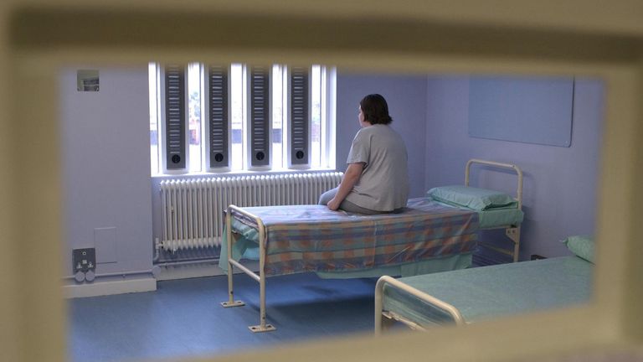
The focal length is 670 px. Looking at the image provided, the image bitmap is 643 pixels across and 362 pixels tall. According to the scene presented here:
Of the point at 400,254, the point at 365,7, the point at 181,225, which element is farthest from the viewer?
the point at 181,225

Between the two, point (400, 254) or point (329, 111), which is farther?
point (329, 111)

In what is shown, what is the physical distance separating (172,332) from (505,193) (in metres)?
2.37

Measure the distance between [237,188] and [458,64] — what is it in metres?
4.66

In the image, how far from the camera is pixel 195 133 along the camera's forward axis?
501 centimetres

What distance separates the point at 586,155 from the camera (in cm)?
425

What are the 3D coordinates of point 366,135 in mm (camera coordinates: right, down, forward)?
(290, -295, 4324)

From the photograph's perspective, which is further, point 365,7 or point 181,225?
point 181,225

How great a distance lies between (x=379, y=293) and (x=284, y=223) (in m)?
1.09

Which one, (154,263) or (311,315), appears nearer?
(311,315)

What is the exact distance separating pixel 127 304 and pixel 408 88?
9.31 ft

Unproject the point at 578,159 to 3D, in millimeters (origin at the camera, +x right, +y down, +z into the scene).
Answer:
(1661, -138, 4316)

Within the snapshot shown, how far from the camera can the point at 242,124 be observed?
5.13m

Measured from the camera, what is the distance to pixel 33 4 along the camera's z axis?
297 mm

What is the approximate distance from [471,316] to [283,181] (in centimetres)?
270

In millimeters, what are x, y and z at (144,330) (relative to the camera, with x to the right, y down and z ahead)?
(-1027, 867, 3881)

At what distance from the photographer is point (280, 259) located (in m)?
3.82

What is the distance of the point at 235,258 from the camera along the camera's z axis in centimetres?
434

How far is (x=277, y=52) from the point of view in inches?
13.9

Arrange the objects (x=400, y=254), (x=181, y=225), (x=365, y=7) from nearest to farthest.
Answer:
(x=365, y=7)
(x=400, y=254)
(x=181, y=225)

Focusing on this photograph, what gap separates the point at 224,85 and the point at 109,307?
1781 millimetres

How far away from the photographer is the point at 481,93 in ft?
16.7

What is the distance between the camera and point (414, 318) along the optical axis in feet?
9.23
